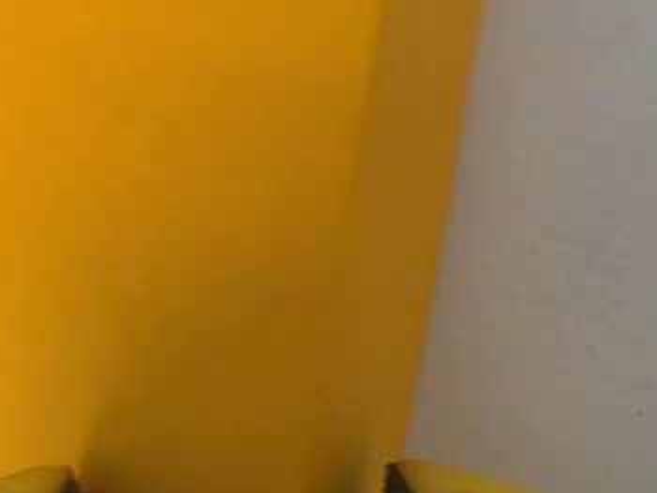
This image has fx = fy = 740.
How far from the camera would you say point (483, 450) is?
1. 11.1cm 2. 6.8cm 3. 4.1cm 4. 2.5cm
1
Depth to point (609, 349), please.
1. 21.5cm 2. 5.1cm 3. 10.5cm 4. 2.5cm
3
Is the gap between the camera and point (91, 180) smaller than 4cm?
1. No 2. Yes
1
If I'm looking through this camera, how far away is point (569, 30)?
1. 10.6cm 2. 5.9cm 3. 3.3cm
1
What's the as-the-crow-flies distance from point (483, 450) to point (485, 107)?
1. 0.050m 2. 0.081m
1
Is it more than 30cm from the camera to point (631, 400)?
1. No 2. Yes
1
